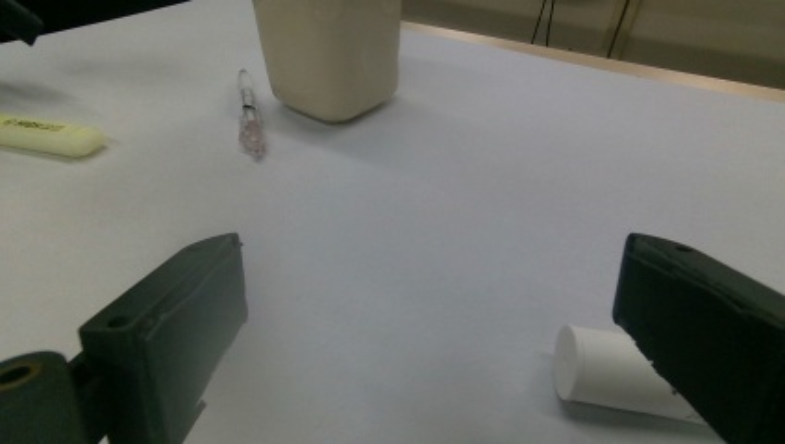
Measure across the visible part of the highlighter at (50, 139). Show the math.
Actual span ≈ 2.0 cm
Edges: (49, 151), (53, 122)
Span in the image = √((53 − 49)² + (151 − 122)²) = 29 px
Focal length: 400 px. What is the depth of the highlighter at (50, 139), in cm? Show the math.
Distance = focal length × actual span ÷ span in the image = 400 × 2.0 ÷ 29 = 27.6 cm
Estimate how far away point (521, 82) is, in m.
0.35
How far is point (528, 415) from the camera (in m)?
0.14
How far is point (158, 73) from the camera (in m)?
0.37
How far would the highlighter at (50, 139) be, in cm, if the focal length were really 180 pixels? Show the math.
Distance = focal length × actual span ÷ span in the image = 180 × 2.0 ÷ 29 = 12.4 cm
